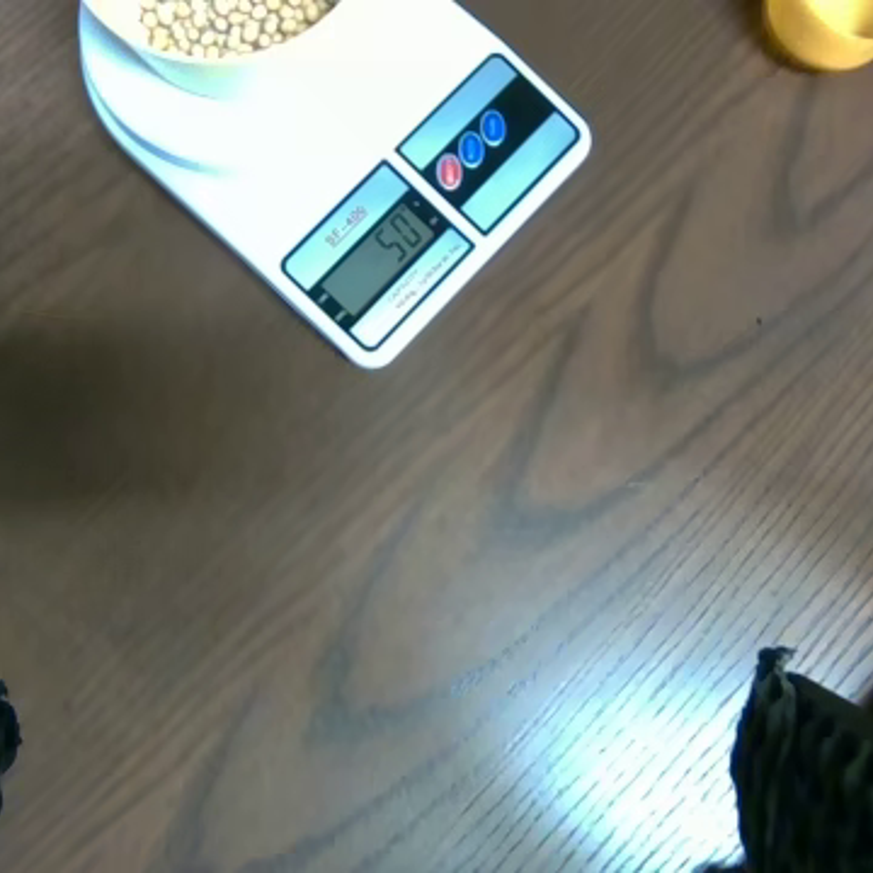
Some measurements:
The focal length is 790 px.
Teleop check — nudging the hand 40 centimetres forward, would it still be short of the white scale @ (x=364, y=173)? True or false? False
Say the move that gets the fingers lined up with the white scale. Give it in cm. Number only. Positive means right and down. [-0.7, -2.4]
